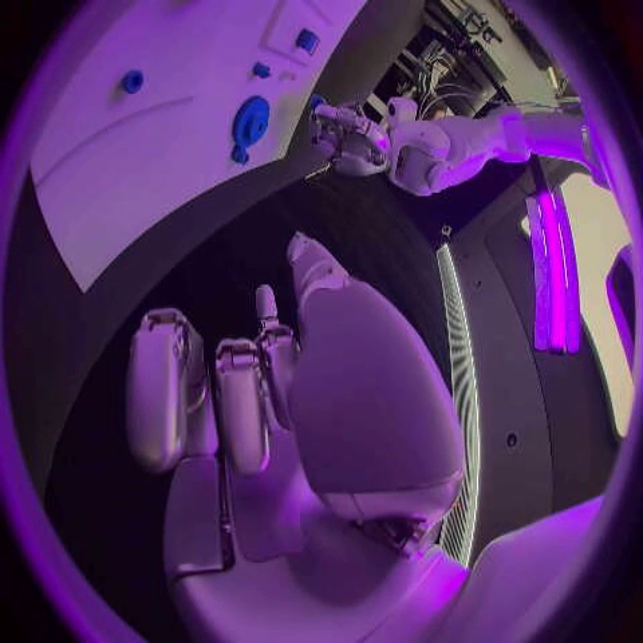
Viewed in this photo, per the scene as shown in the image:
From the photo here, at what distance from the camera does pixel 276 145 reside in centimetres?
27.9

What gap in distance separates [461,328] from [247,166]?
1.973 metres

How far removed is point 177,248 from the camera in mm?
231

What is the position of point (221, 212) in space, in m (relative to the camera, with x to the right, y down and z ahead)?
(-0.178, -0.164, 0.289)

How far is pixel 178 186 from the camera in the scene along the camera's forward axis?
157 millimetres

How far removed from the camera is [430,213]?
7.007 feet

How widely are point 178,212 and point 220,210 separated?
105mm

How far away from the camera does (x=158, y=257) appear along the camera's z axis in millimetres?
196

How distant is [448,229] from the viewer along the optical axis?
212.3cm

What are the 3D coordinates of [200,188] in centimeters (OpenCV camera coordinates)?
(-16.1, -14.7, 19.3)

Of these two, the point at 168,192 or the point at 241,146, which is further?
the point at 241,146

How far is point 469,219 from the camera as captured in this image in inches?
73.10

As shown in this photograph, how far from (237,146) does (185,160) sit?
0.082 m

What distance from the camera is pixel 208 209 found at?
9.67 inches

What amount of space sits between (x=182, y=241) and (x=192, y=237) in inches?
0.82

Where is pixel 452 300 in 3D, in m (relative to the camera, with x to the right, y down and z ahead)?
(1.541, -0.187, 1.709)

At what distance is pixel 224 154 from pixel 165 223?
0.108 m

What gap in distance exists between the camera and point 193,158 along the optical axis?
5.85 inches

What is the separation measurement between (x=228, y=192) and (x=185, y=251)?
112 millimetres
